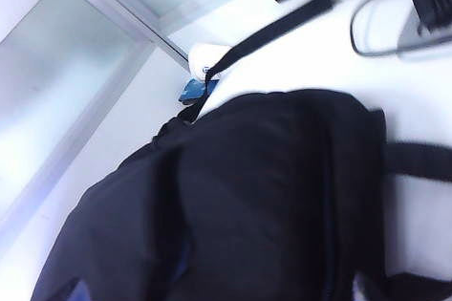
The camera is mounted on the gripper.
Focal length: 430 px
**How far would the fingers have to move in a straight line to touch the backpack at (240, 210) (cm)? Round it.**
23 cm.

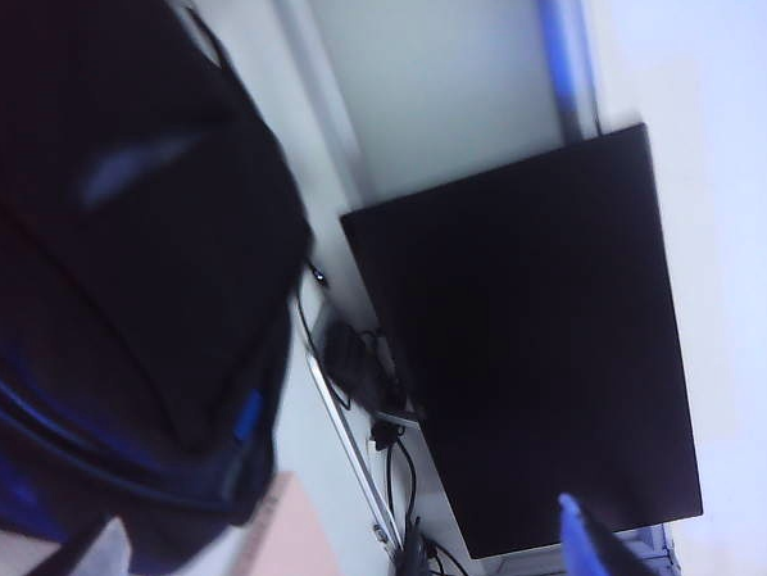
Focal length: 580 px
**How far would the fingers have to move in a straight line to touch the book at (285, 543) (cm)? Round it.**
41 cm.

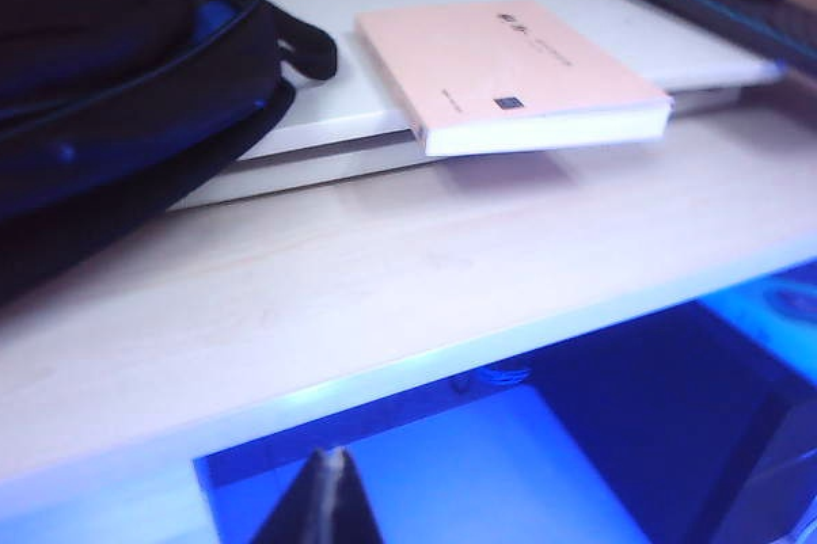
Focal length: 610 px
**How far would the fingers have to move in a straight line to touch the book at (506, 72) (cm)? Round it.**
35 cm.

